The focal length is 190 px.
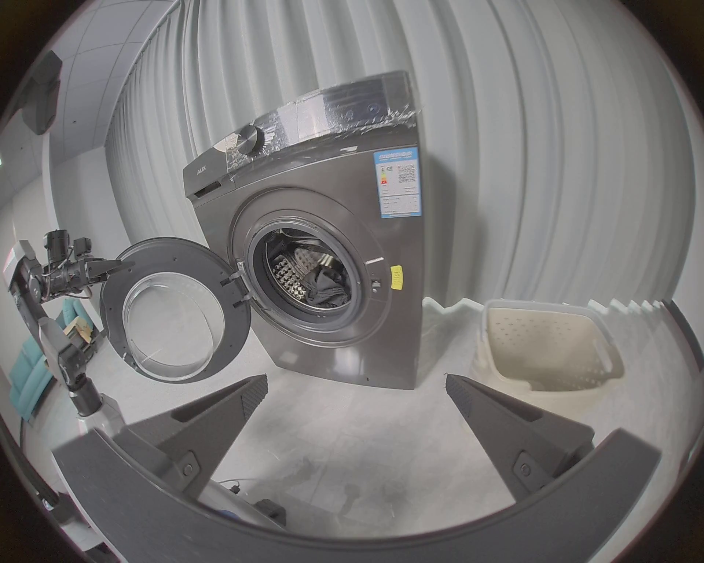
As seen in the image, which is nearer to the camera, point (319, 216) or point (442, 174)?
point (319, 216)

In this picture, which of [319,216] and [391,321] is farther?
[391,321]

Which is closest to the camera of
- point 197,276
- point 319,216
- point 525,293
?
point 319,216

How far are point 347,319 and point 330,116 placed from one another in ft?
1.432

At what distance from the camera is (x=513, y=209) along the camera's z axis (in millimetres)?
601

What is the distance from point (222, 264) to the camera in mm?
459

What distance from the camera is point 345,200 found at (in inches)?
12.69

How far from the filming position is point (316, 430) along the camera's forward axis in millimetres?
540

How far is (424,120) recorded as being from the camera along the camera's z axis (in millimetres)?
567

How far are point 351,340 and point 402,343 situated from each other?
0.146m

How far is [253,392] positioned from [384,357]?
49.5 cm

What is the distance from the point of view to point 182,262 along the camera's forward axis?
1.252 ft

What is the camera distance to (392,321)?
0.445 meters

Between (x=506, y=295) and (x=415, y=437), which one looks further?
(x=506, y=295)

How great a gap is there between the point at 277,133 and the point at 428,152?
604 millimetres

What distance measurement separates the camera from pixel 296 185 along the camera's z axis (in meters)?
0.328

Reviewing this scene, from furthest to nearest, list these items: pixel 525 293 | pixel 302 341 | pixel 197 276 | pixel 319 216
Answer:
pixel 525 293
pixel 302 341
pixel 197 276
pixel 319 216

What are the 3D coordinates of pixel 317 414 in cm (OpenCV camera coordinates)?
(-12.2, 47.8, 59.3)

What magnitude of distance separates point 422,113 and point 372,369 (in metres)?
0.949

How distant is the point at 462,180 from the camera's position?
2.026ft

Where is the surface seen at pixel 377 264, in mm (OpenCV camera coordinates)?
(52, -34, 380)

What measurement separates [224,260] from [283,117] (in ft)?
1.359

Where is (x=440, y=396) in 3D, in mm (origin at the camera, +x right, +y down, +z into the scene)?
(313, 405, 569)
